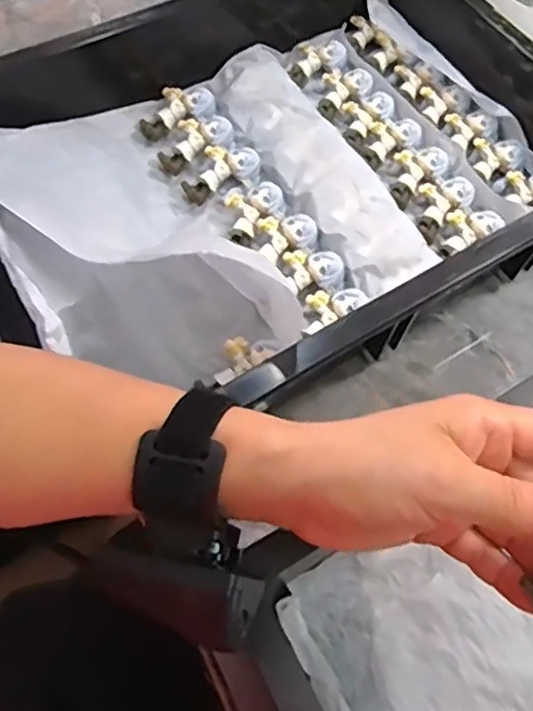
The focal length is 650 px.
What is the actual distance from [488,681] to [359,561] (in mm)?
89

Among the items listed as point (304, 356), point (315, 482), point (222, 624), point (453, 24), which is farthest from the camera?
point (453, 24)

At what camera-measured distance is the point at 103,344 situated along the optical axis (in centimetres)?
41.8

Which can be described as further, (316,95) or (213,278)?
(316,95)

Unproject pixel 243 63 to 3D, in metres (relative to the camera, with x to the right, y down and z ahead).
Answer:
(-0.019, -0.244, 0.515)

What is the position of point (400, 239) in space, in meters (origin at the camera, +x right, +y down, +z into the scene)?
(0.095, -0.082, 0.445)

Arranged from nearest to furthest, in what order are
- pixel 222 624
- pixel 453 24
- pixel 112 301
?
pixel 222 624
pixel 112 301
pixel 453 24

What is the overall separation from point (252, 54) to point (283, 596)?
411 mm

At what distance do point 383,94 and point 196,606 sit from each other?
39.8cm

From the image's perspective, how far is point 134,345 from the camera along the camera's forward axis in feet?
1.413

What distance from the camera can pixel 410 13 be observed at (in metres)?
0.523

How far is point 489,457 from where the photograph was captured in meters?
0.259

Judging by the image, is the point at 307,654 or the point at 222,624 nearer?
the point at 222,624

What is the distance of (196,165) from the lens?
0.495 meters

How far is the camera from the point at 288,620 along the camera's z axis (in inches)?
14.56

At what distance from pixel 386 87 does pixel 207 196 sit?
0.579 feet

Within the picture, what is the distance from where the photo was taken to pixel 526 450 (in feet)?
0.859

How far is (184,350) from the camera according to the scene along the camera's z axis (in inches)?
17.67

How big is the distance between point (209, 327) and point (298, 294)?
0.066 meters

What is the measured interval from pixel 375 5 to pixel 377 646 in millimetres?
474

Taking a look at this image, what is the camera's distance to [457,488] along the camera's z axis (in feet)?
0.778

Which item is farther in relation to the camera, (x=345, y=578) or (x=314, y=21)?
(x=314, y=21)

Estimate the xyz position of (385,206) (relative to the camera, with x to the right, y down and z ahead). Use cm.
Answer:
(8.6, -10.9, 45.6)
